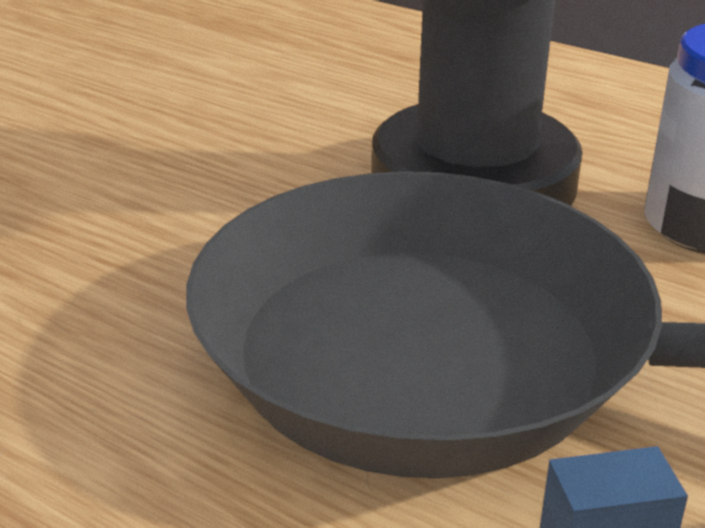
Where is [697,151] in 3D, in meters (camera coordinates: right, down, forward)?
(0.200, -0.066, 0.633)

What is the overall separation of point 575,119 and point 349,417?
390 mm

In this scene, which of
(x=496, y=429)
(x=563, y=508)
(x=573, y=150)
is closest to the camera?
(x=563, y=508)

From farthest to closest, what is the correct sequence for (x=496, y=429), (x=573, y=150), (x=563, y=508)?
(x=573, y=150) > (x=496, y=429) > (x=563, y=508)

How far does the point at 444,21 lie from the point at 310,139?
0.179 m

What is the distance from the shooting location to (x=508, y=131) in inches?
26.58

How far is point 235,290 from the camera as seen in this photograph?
592 millimetres

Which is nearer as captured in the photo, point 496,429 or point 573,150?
point 496,429

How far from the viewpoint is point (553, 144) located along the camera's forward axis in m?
0.714

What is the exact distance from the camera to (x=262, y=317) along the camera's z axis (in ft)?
1.969

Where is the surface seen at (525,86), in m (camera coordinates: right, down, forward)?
(0.106, -0.109, 0.665)

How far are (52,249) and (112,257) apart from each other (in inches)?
1.57

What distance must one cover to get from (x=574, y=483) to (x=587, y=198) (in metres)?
0.322

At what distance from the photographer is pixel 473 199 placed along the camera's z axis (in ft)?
2.137

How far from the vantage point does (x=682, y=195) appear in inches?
25.67

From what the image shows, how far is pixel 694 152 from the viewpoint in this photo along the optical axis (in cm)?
63.5

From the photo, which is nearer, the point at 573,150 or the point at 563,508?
the point at 563,508

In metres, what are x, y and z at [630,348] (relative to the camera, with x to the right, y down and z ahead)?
(0.137, 0.042, 0.539)

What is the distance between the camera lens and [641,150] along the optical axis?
0.786m

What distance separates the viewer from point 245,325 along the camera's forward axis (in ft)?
1.935

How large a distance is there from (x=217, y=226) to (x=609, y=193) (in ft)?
0.861

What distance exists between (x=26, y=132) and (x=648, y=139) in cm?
45.6
